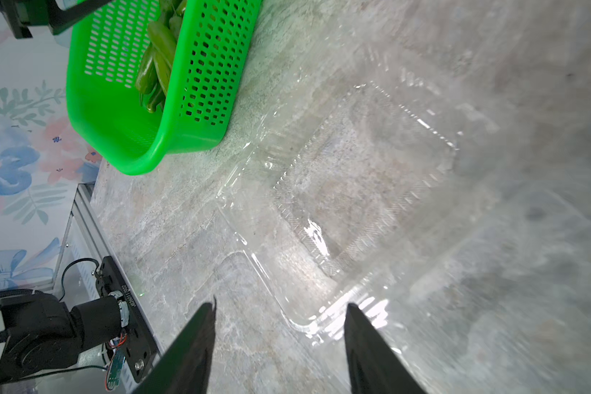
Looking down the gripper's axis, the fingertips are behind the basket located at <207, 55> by 7.2 inches.
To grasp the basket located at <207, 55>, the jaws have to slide left.
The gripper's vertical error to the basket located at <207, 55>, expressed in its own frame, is 3.2 inches up.
